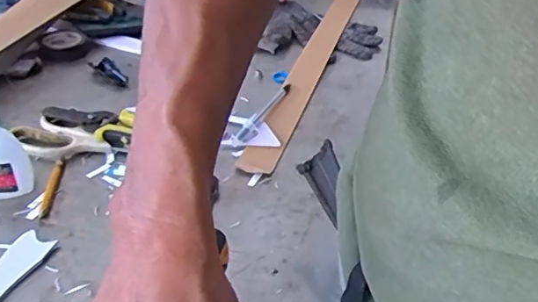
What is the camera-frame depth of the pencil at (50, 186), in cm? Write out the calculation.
Opposite edges: (61, 159), (41, 219)
Actual span parallel to the image plane ≈ 5.9 cm
Span in the image = √((61 − 41)² + (219 − 159)²) = 63 px
Focal length ≈ 540 px
Distance = focal length × actual span / span in the image = 540 × 5.9 / 63 = 50.6 cm
